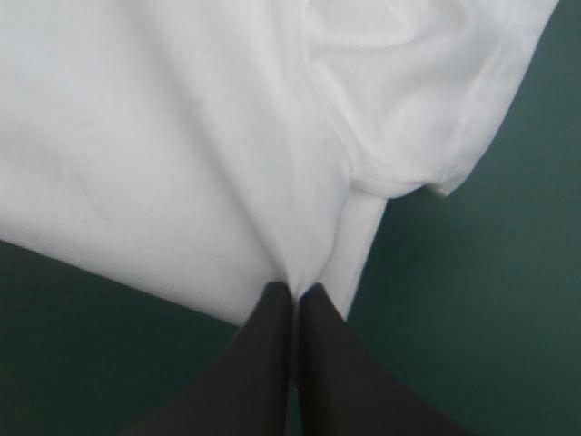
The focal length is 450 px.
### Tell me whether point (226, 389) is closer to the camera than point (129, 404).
Yes.

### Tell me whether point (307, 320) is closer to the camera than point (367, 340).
Yes.

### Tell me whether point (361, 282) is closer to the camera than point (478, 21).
No.

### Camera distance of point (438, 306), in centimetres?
20.2

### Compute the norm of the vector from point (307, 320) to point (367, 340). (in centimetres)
12.3

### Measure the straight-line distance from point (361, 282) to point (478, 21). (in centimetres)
11.9

